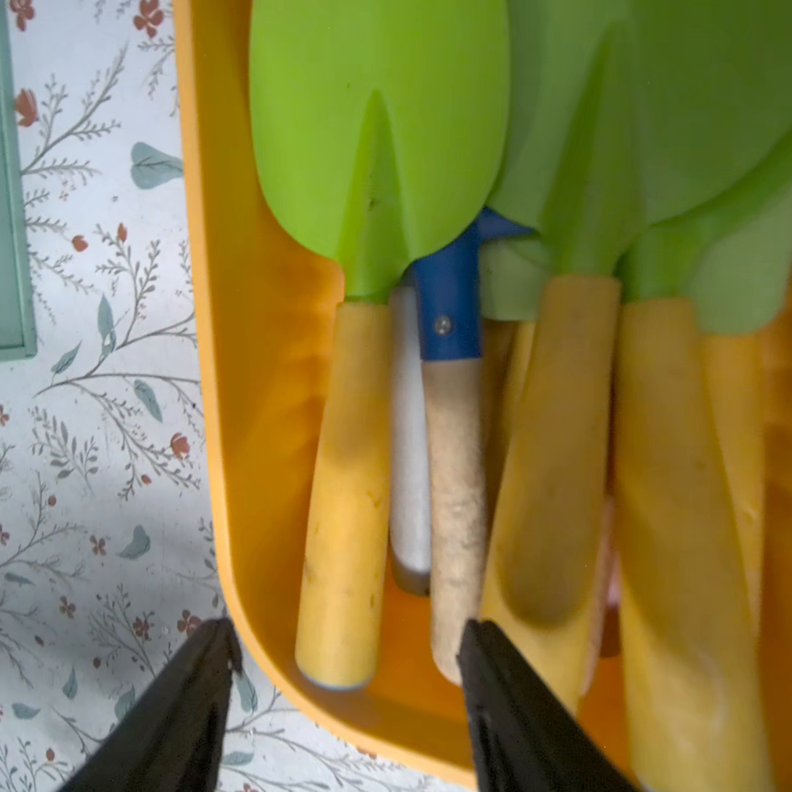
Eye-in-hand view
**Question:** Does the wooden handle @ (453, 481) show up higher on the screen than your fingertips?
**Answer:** Yes.

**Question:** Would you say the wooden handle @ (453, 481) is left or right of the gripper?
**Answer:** Right.

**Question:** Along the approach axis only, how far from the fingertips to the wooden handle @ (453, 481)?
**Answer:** 38 millimetres more.

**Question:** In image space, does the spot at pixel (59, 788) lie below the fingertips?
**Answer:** Yes.

